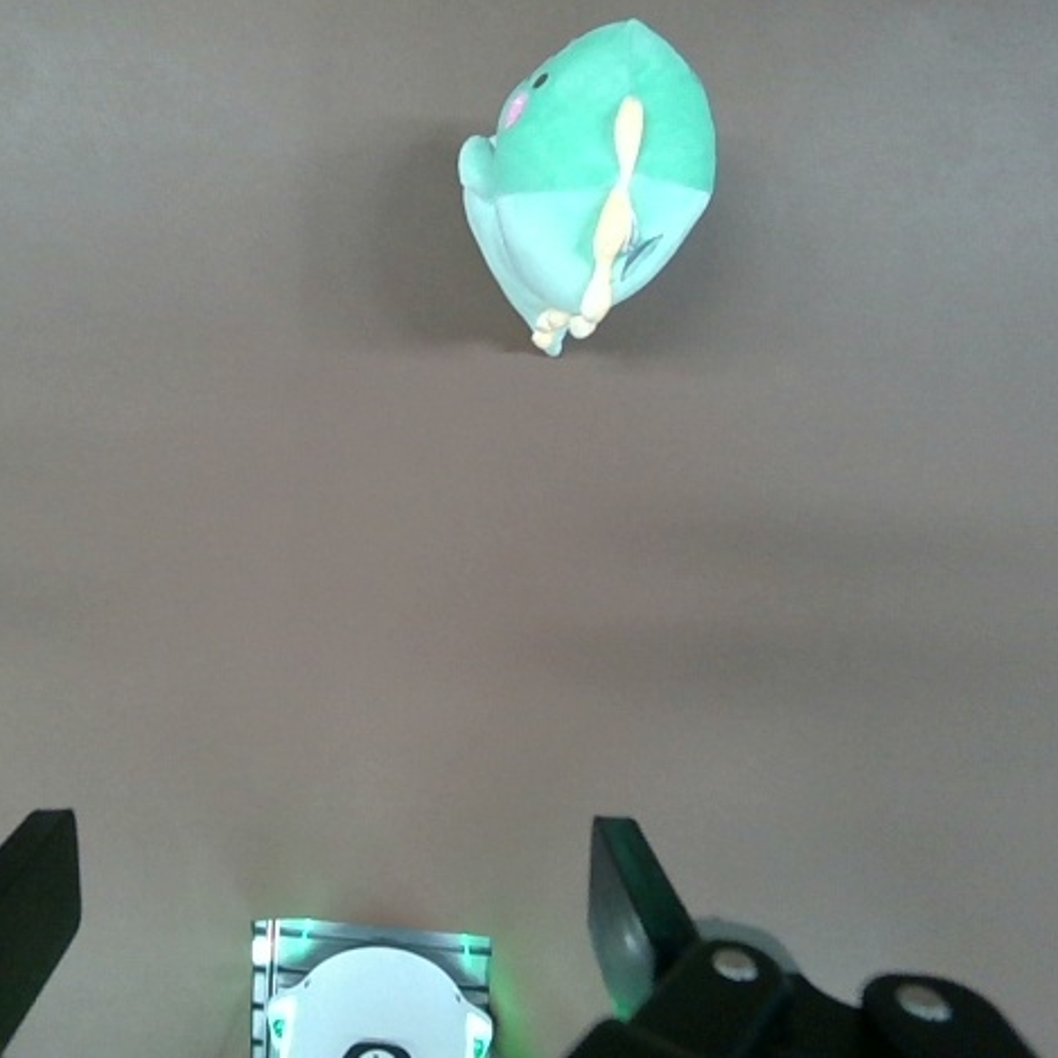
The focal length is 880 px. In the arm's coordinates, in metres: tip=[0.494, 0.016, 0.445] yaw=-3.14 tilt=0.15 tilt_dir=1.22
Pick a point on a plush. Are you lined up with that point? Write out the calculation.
Plush: at (592, 179)
Spot straight below the gripper: (411, 442)
Gap right in the image: about 0.085 m
Gap up in the image: about 0.147 m
Image right, in the arm's axes = (cos(yaw), sin(yaw)) = (cos(-3.14), sin(-3.14)) = (-1.000, -0.002)
Image up, in the arm's axes = (-sin(yaw), cos(yaw)) = (0.002, -1.000)
Move = gap right * image right + gap up * image up = 0.085 * (-1.000, -0.002) + 0.147 * (0.002, -1.000) = (-0.085, -0.147) m
Target = tip + move = (0.494, 0.016) + (-0.085, -0.147) = (0.409, -0.131) m
Distance to move = sqrt((-0.085)^2 + (-0.147)^2) = 0.170 m
Lined up (within 0.02 m)? 0.170 >= 0.02, so no
